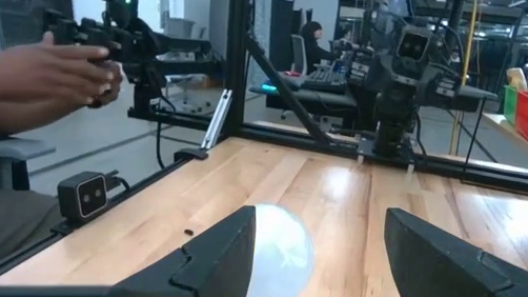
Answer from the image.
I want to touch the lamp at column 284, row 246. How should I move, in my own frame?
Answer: left: 0.016 m, down: 0.045 m and forward: 0.049 m
